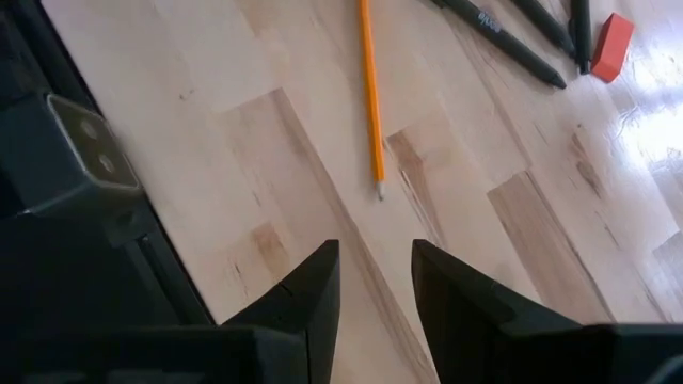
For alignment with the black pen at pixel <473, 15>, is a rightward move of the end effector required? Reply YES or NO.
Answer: YES.
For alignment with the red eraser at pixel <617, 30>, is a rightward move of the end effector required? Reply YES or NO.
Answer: YES.
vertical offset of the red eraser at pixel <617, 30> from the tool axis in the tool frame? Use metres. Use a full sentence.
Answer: The gripper's vertical error to the red eraser at pixel <617, 30>, expressed in its own frame, is 0.079 metres up.
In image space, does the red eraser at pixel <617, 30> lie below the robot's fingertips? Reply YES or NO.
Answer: NO.
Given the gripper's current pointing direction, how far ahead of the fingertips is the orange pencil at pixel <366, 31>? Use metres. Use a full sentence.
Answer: Looking down the gripper's axis, the fingertips are behind the orange pencil at pixel <366, 31> by 0.142 metres.
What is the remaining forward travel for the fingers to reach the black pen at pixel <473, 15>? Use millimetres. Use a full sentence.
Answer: The approach depth from the fingertips to the black pen at pixel <473, 15> is about 161 millimetres.
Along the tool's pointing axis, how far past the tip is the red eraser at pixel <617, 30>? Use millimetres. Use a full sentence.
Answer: Depth-wise, along the approach, the red eraser at pixel <617, 30> lies in front of the fingers by 186 millimetres.
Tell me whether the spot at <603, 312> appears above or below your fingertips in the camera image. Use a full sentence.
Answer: In the camera image, the spot at <603, 312> is below the fingertips.
